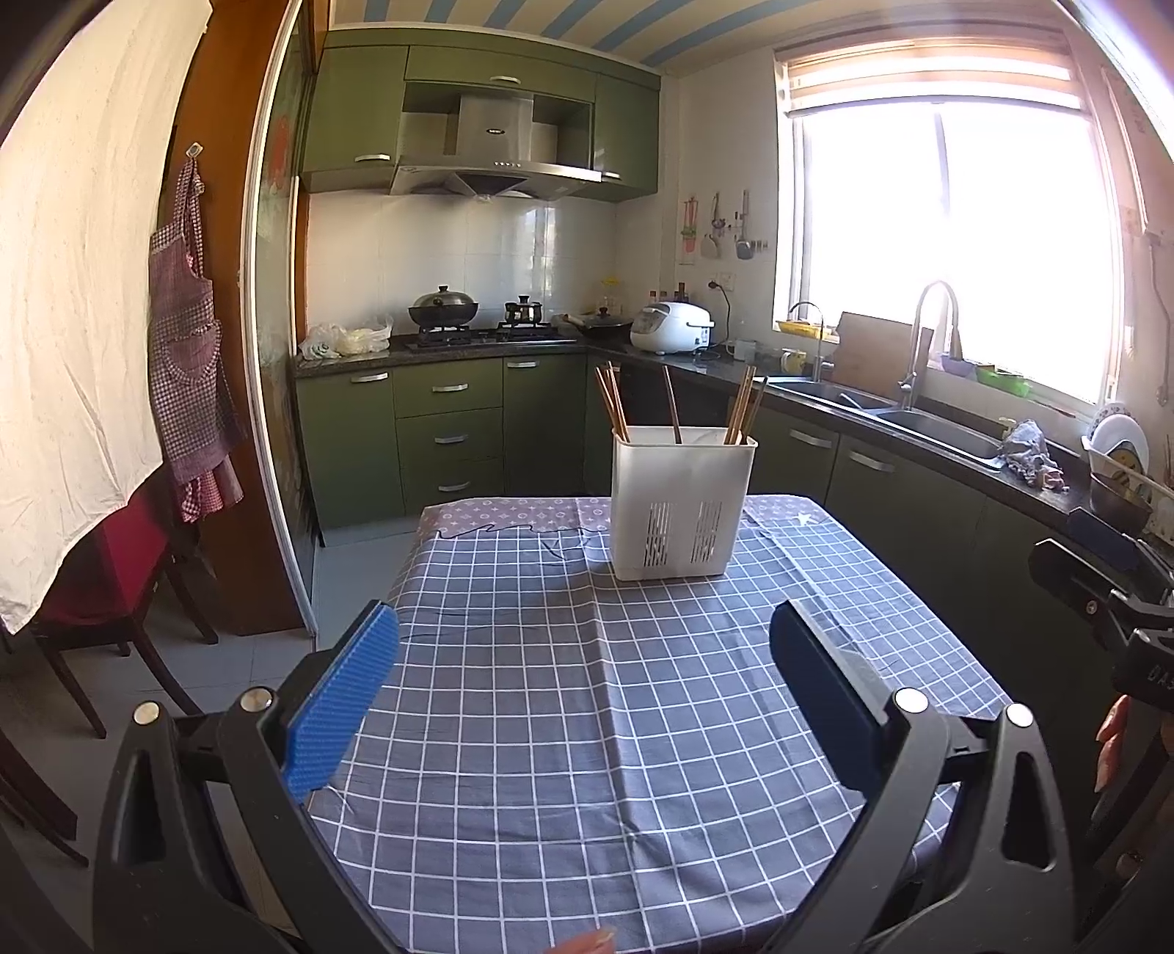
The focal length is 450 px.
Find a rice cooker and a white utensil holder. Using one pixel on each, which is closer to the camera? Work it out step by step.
Rice cooker: pixel (666, 326), depth: about 166.1 cm
White utensil holder: pixel (679, 498), depth: about 44.4 cm
Depths: 44.4 < 166.1
Answer: white utensil holder
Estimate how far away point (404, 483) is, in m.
1.838
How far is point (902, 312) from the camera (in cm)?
123.1
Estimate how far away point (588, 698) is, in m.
0.328
